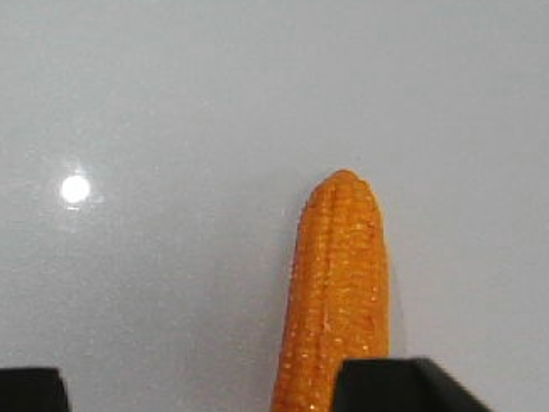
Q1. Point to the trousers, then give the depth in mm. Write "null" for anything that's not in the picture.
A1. null

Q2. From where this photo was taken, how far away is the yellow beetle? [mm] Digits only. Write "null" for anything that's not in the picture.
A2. null

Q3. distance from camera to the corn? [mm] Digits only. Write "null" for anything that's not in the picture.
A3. 337

